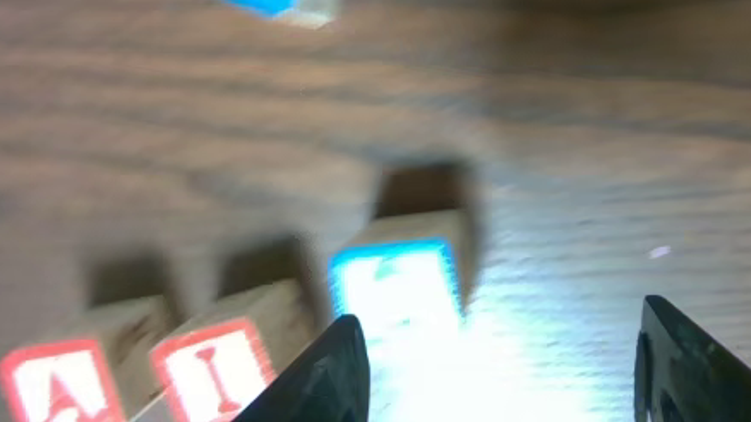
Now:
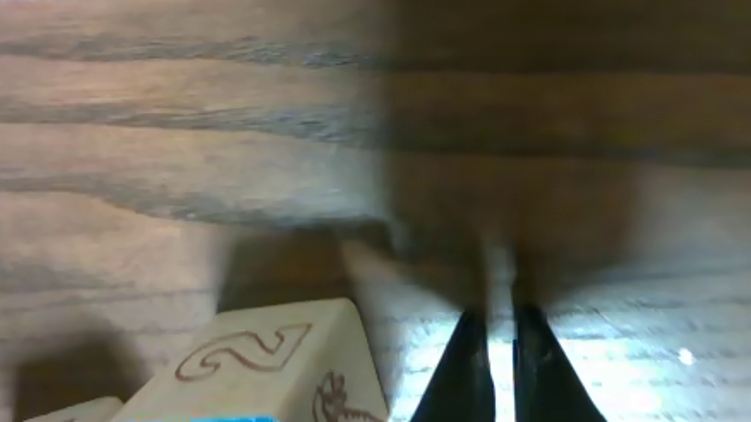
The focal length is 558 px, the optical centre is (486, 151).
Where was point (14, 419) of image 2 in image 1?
[220, 294]
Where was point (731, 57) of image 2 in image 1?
[679, 72]
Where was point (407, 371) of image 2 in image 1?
[489, 267]
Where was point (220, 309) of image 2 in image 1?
[376, 217]
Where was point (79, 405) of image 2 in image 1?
[268, 286]
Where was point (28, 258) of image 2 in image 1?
[254, 184]
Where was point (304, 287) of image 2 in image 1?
[428, 204]
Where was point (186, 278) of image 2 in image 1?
[354, 198]
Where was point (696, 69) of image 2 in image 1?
[661, 78]
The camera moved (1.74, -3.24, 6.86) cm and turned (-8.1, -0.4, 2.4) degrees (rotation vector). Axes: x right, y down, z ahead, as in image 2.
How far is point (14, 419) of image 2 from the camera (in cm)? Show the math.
Same point in image 1: (220, 294)
Lens distortion: small
Without the rotation = (220, 294) rotated by (8.1, 0.4, -2.4) degrees = (236, 223)
Disparity in x = 236 − 14 = 222 px
Pixels from centre = 236 − 486 = -250 px
Depth = (focal length × move right − pixels from centre × move ahead) ÷ disparity = (558 × 1.74 − (-250) × 6.86) ÷ 222 = (970.92 − (-1715)) ÷ 222 = 2685.92 ÷ 222 = 12.1 cm
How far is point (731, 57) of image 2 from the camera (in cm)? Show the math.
Same point in image 1: (679, 72)
Lens distortion: small
Without the rotation = (679, 72) rotated by (8.1, 0.4, -2.4) degrees = (684, -19)
Disparity in y = -19 − 57 = -76 px
Pixels from centre = -19 − 151 = -170 px
Depth = (focal length × move down − pixels from centre × move ahead) ÷ disparity = (558 × (-3.24) − (-170) × 6.86) ÷ (-76) = (-1807.92 − (-1166.2)) ÷ (-76) = -641.72 ÷ (-76) = 8.4 cm
